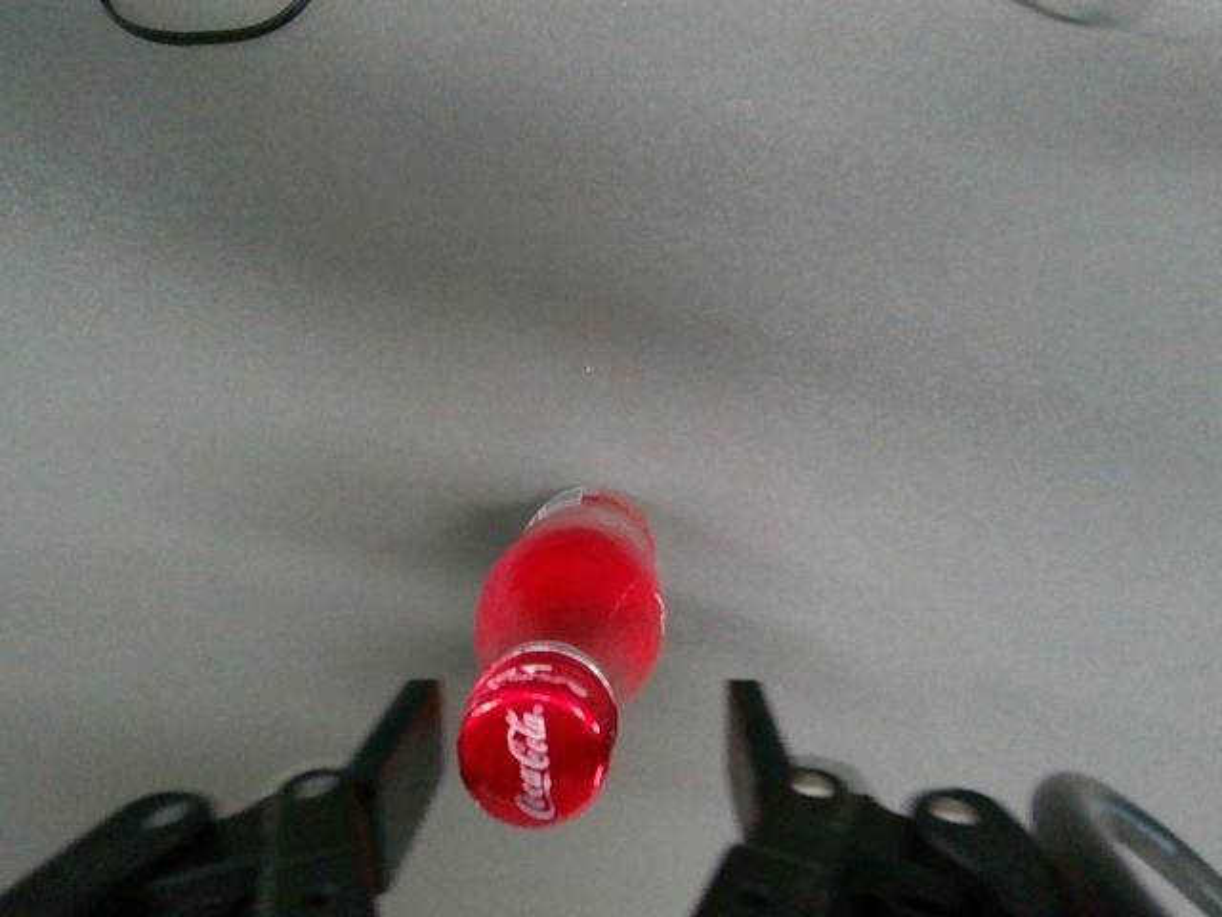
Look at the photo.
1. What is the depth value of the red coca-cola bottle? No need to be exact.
Approximately 15 centimeters
